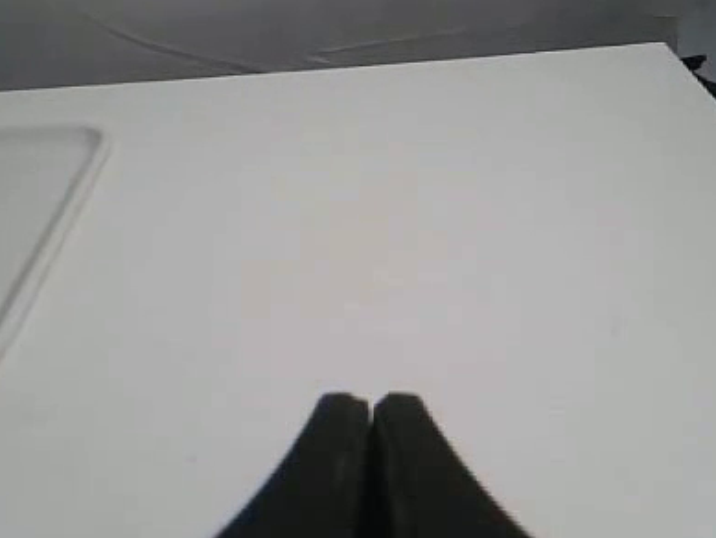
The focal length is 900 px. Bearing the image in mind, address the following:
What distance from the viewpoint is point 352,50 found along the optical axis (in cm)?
78.7

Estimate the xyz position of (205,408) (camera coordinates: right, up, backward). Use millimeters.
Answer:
(-66, -60, -391)

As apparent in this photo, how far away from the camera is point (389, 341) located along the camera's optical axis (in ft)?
1.372

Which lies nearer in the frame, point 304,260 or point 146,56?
point 304,260

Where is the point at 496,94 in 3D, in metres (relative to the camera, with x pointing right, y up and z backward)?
(0.097, 0.122, -0.635)

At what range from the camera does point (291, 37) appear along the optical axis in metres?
0.781

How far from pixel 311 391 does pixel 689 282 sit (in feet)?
0.629

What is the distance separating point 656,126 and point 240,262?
0.284 metres

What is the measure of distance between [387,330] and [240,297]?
0.263ft

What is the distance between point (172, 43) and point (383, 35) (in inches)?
7.26

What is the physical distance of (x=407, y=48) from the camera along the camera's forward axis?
2.580 ft

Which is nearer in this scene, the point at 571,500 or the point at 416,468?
the point at 416,468

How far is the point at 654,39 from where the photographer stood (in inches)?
31.02

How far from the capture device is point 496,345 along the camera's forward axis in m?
0.412

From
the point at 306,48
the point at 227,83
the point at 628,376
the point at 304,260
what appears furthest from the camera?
the point at 306,48

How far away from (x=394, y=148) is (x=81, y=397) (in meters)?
0.263

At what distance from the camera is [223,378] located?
0.406 meters

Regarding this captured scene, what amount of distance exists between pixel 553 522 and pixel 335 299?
0.535 feet

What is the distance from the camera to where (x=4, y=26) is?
2.576ft

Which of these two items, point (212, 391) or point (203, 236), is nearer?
point (212, 391)

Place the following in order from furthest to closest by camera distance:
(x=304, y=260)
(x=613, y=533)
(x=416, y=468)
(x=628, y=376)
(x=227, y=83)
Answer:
1. (x=227, y=83)
2. (x=304, y=260)
3. (x=628, y=376)
4. (x=613, y=533)
5. (x=416, y=468)

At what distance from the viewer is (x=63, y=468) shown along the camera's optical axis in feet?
1.204

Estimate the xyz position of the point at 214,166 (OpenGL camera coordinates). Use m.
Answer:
(-0.091, 0.065, -0.571)
